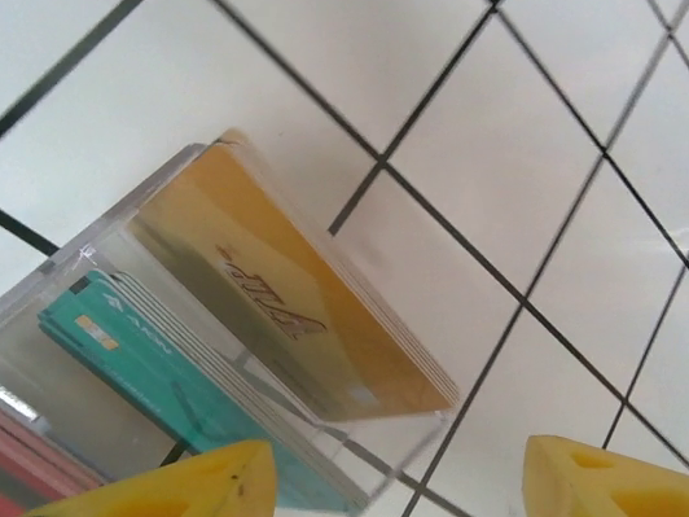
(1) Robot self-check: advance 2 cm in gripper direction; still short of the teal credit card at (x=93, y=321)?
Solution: Yes
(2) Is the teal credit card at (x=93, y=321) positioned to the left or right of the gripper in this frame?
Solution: Hmm, left.
